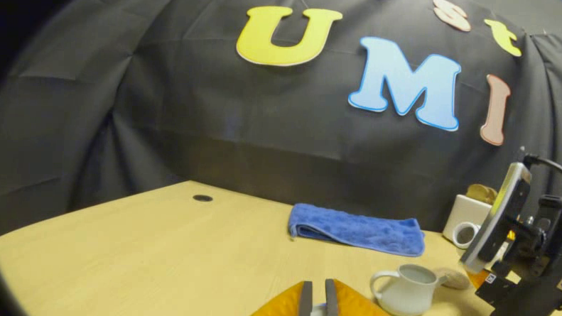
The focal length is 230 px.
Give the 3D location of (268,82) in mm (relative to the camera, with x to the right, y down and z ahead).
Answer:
(-47, -278, 713)

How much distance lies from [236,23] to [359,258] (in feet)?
2.999

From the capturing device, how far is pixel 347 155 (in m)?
0.691

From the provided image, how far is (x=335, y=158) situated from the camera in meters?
0.697

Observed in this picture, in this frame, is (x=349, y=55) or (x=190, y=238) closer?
(x=190, y=238)

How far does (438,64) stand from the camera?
652 mm

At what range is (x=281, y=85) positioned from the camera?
71.3 centimetres

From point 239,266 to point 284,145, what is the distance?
1.551ft

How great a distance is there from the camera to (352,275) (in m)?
0.326

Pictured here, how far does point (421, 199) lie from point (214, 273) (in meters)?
0.675

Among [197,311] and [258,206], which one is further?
[258,206]

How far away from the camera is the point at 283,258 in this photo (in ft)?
1.191

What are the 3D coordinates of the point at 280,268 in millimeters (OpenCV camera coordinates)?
(-7, 195, 323)

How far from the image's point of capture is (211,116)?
72.3cm

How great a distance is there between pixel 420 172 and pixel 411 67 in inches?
17.08

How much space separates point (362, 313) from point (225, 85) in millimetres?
758

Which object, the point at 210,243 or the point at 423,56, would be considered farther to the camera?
the point at 423,56

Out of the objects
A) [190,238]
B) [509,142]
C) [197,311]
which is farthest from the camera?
[509,142]

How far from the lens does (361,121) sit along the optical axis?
688 mm

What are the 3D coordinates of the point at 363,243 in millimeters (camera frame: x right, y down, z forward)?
(186, 222, 470)

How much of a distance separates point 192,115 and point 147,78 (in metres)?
0.280

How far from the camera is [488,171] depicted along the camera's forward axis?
1.927 ft

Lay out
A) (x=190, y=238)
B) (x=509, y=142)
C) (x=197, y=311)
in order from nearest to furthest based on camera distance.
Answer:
(x=197, y=311) → (x=190, y=238) → (x=509, y=142)
